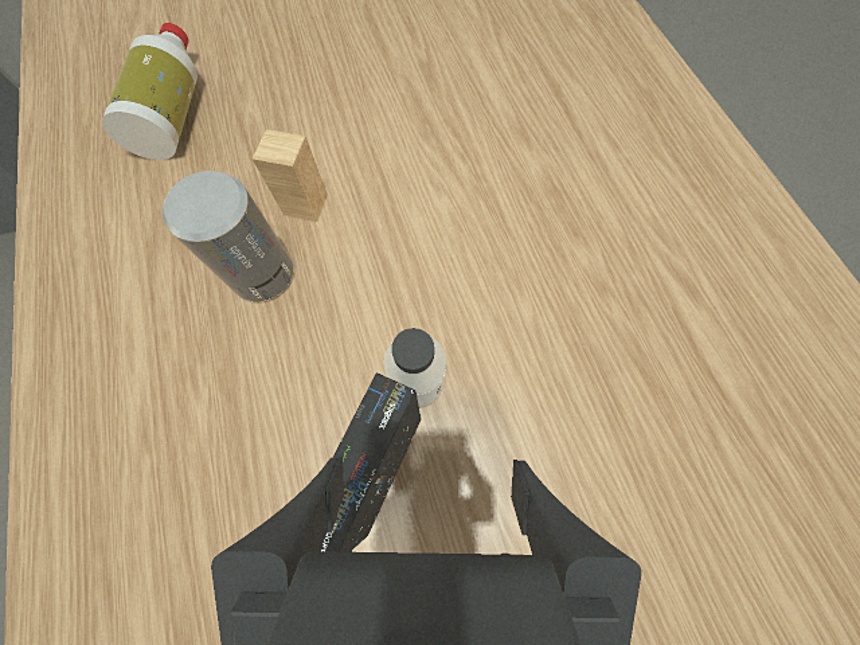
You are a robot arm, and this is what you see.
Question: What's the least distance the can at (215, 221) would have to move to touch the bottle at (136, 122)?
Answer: about 15.5 centimetres

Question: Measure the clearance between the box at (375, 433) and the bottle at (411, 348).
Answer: about 0.6 centimetres

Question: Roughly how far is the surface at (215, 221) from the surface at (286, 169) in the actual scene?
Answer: about 9.9 centimetres

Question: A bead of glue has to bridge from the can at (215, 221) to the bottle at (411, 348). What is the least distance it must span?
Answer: about 14.3 centimetres

